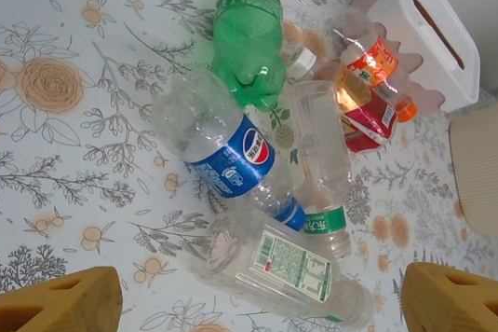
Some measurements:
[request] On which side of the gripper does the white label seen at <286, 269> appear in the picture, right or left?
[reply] right
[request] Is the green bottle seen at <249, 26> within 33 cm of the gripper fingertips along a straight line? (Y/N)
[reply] Y
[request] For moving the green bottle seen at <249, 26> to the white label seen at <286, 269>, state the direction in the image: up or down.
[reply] down
